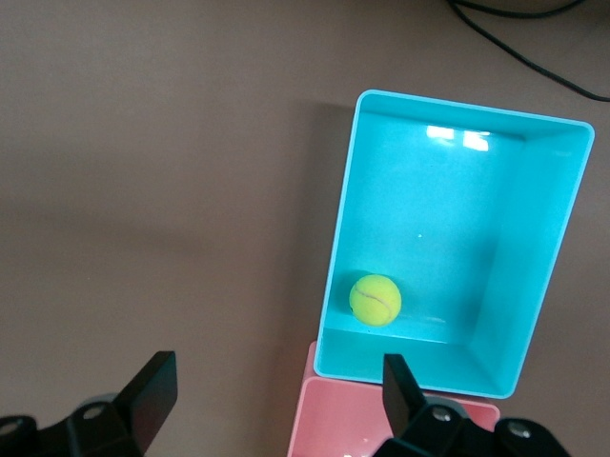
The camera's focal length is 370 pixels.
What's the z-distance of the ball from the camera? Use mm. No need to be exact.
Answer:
451
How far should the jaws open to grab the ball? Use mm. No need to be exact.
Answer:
65
